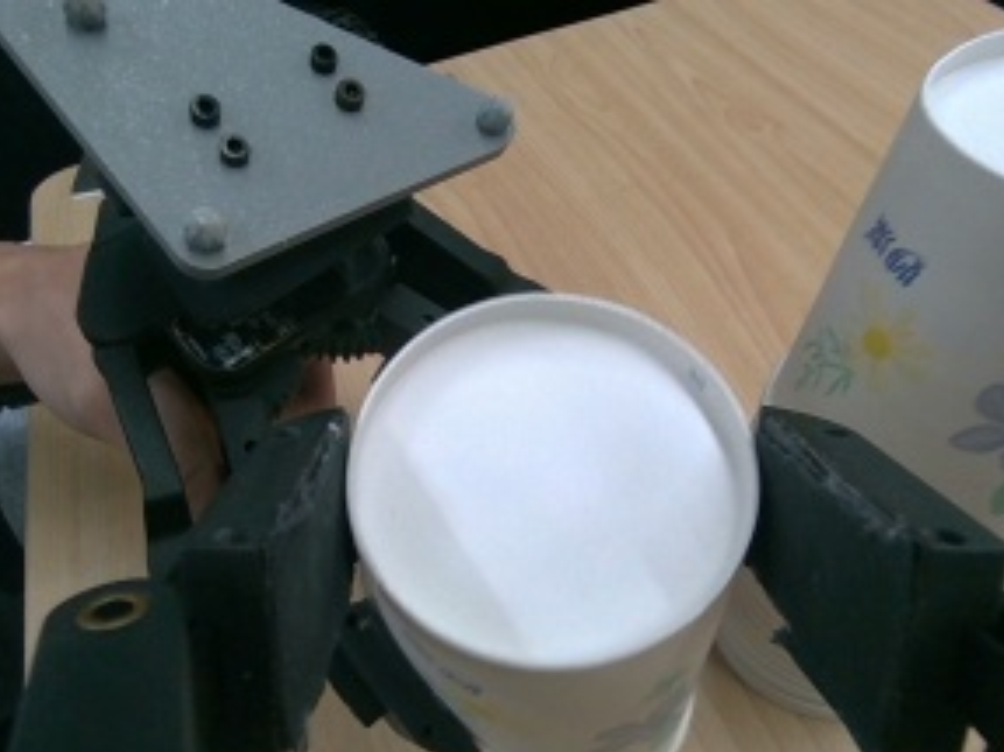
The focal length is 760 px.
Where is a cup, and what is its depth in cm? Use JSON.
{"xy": [554, 480], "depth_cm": 9.1}
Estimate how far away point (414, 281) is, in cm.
18.5
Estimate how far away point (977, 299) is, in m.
0.117
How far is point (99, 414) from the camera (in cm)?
18.9
